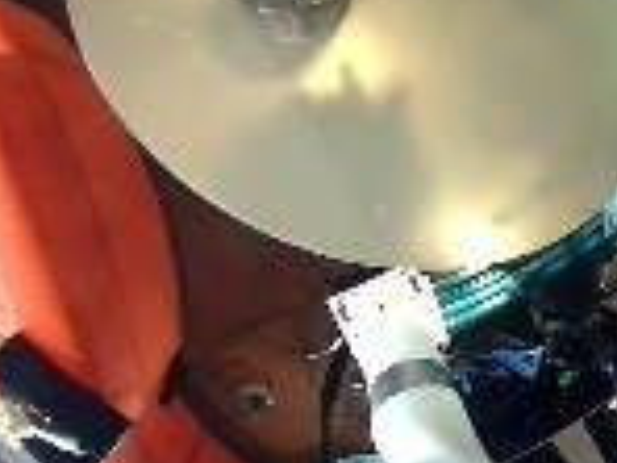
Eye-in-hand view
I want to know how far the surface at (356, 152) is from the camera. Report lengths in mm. Approximately 315 mm.
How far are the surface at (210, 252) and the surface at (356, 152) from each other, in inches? Close to 34.9 in.
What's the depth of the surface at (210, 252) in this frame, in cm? About 109.1 cm from the camera.
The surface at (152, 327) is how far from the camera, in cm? I'd estimate 88.8 cm.
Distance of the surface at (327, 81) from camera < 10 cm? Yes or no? No
